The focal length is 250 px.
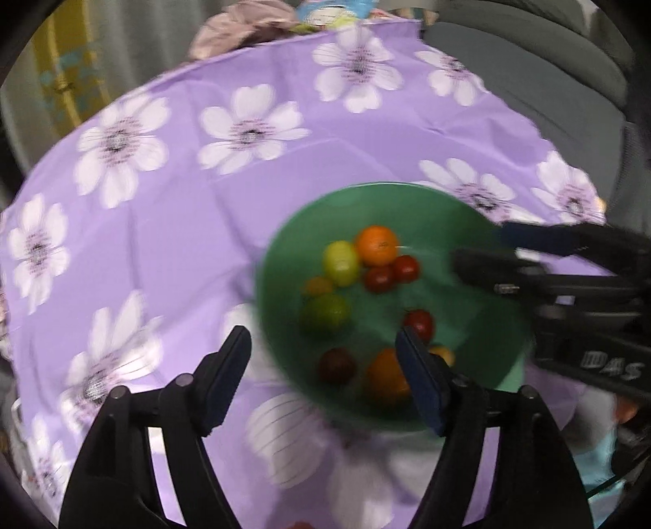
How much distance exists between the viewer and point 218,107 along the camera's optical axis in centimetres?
41.7

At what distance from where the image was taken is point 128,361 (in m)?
0.180

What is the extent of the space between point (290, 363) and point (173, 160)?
1.524ft

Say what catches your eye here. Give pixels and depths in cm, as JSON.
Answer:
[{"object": "purple cloth", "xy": [195, 227], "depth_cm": 31.2}]

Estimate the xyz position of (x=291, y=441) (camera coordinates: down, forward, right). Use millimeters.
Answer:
(137, 158, -27)

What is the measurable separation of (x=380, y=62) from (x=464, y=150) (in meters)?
0.299

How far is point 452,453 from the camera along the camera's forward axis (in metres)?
0.041

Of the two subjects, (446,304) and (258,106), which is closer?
(446,304)

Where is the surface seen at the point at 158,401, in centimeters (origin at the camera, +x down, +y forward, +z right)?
(4.6, 6.1, -5.7)

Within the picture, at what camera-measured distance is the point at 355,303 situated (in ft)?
0.771

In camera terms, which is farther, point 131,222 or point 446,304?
point 131,222

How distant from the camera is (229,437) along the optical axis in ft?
0.549

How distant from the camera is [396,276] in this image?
0.231 meters

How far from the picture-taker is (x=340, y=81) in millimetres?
475

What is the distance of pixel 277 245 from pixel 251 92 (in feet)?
1.472

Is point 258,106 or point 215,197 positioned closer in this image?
point 215,197

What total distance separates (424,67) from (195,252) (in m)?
0.669

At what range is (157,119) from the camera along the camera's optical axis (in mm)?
354
